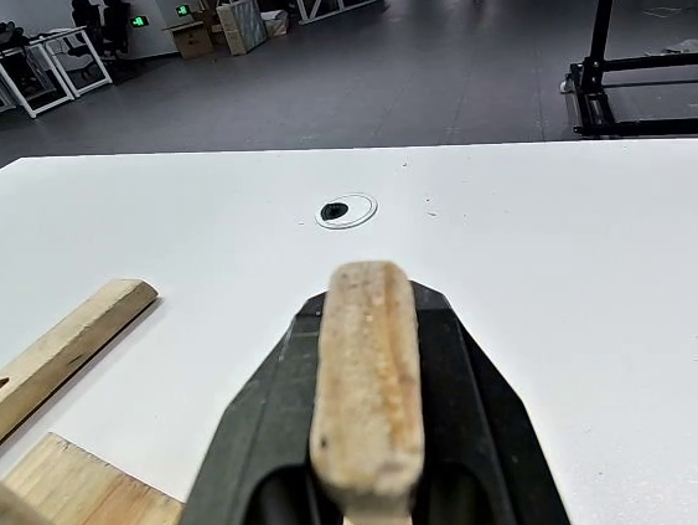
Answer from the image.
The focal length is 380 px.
Guess how far pixel (205, 157) is from the lens. Use metres. Answer in JSON.
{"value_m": 0.525}
how far away is pixel (682, 314) from the camera in this shot
Use metres. Answer in JSON.
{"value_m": 0.198}
Compute the norm of the vector from pixel (205, 157) to pixel (41, 276). Use metres. Answer in JSON.
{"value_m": 0.239}
